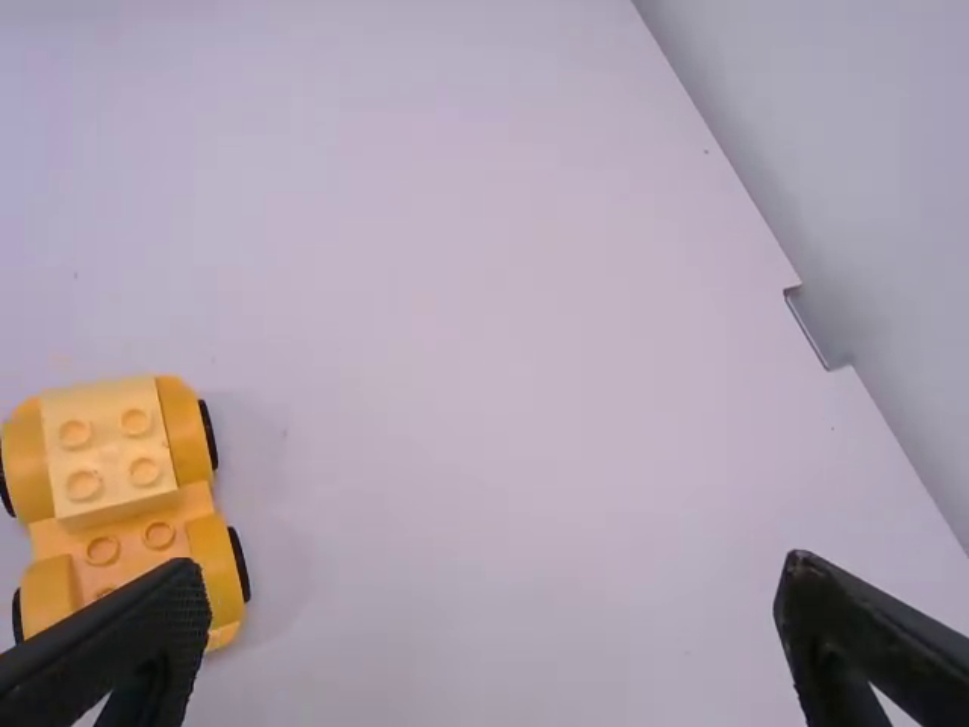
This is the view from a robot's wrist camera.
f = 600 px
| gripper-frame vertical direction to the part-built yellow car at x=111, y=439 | down |
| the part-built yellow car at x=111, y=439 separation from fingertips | 14.4 centimetres |
